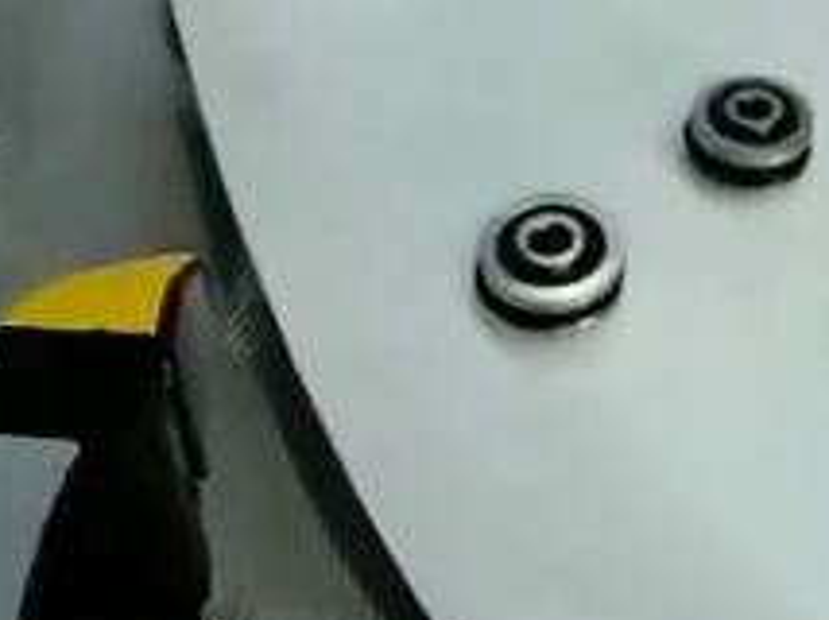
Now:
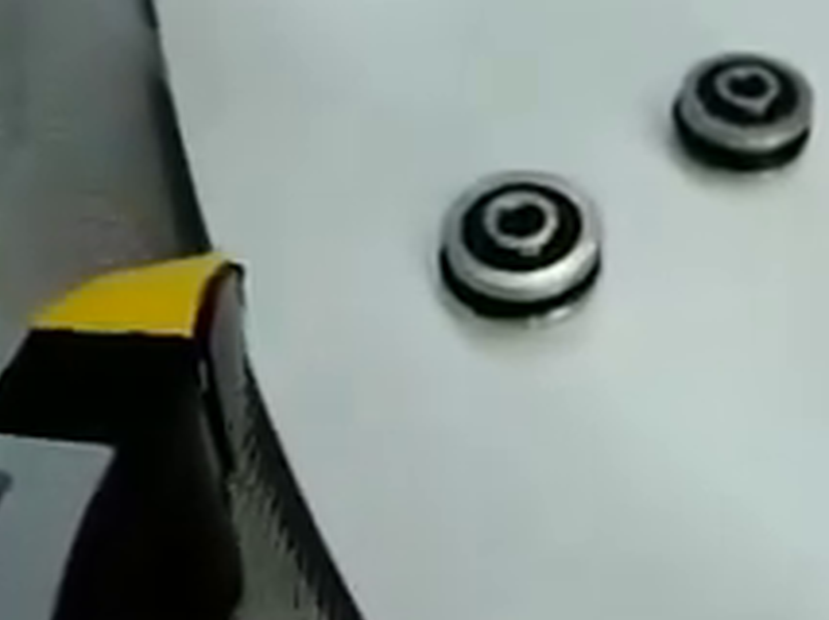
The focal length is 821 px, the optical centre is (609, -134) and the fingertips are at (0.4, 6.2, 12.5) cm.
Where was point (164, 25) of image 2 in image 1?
[191, 56]
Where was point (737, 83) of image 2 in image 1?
[744, 105]
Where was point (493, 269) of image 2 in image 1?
[526, 285]
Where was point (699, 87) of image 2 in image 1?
[708, 109]
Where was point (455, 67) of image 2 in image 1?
[473, 91]
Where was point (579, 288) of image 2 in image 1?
[604, 301]
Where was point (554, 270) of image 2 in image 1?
[582, 285]
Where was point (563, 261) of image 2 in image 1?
[590, 276]
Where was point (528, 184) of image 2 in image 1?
[556, 205]
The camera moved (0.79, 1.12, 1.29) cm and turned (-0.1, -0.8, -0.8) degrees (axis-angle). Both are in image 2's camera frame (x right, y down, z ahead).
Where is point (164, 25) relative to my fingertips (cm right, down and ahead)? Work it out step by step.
Match in image 1: (191, 56)
Lens distortion: too large to triangulate
Estimated depth ≈ 29.3 cm
Right of the camera ≈ -18.0 cm
Down from the camera ≈ 6.4 cm
Offset = (right, down, depth) - fingertips = (-18.0, 6.4, 29.3) - (0.4, 6.2, 12.5) = (-18.4, 0.2, 16.8) cm
Would the fingertips close on that exact spot? no
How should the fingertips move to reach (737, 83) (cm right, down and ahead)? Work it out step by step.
Match in image 1: (744, 105)
Lens distortion: too large to triangulate
Estimated depth ≈ 24.8 cm
Right of the camera ≈ 4.0 cm
Down from the camera ≈ 6.8 cm
Offset = (right, down, depth) - fingertips = (4.0, 6.8, 24.8) - (0.4, 6.2, 12.5) = (3.6, 0.6, 12.3) cm
Would the fingertips close on that exact spot? no
